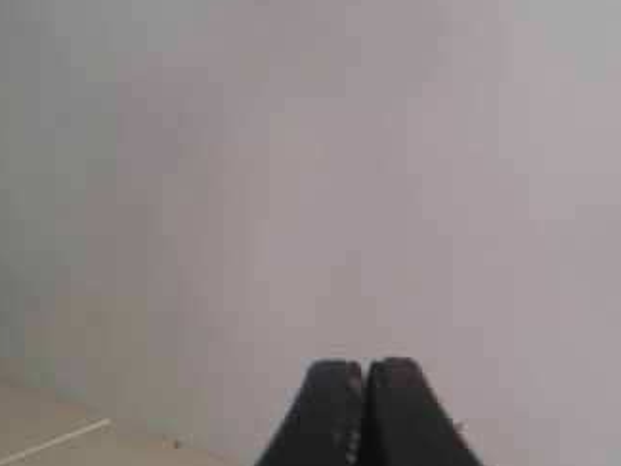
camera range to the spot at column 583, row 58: 745 millimeters
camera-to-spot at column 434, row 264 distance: 872 millimeters
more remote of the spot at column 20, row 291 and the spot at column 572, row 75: the spot at column 20, row 291
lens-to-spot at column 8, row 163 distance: 1203 millimeters
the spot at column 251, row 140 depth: 968 millimeters
